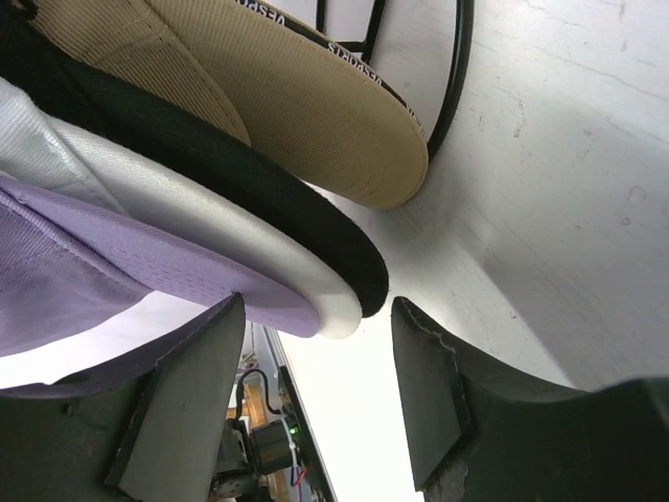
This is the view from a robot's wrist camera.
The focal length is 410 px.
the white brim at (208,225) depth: 11.4 cm
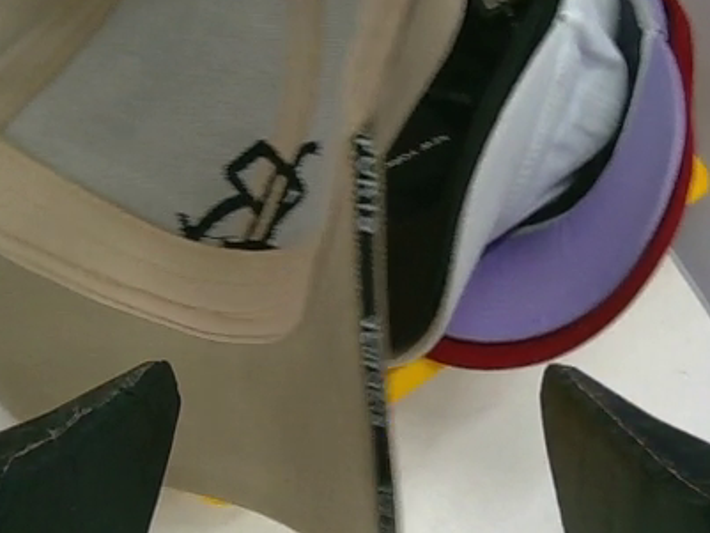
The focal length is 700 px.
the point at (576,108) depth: 32.5 cm
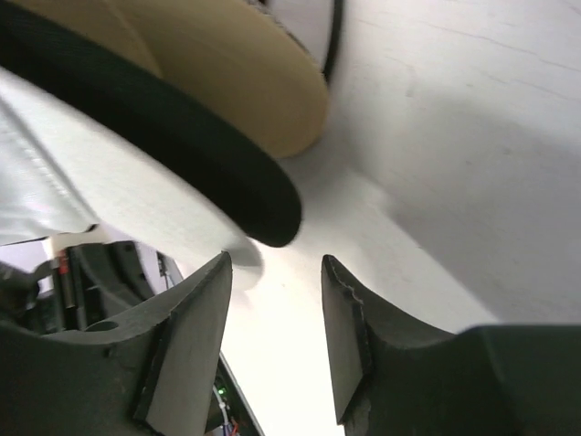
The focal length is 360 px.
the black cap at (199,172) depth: 11.9 cm
